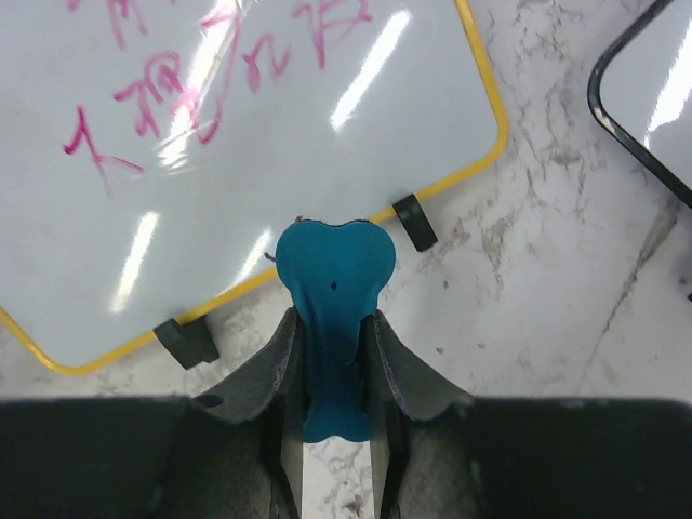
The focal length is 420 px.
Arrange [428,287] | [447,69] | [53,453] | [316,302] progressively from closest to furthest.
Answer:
[53,453] → [316,302] → [447,69] → [428,287]

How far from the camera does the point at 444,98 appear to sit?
0.22 metres

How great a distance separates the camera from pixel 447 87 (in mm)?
216

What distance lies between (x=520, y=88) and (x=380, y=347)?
0.23 meters

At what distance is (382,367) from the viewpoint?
0.318ft

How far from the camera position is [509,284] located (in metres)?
0.24

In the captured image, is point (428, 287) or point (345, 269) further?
point (428, 287)

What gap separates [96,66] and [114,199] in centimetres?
6.3

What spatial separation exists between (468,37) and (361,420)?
0.617 feet

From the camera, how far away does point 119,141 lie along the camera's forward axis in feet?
0.68

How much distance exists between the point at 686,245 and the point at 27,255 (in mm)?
355

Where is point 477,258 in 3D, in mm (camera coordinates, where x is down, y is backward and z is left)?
(-1, -247, -78)

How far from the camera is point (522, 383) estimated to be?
228 mm

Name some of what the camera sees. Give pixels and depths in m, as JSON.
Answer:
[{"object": "whiteboard", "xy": [271, 141], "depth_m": 0.217}, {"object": "blue eraser", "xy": [335, 270], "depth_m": 0.126}]

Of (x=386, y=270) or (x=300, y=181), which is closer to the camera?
(x=386, y=270)

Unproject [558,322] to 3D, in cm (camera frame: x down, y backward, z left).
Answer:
(3.4, -23.1, -11.8)

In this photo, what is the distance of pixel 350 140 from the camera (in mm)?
220

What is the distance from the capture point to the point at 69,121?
20.1 centimetres
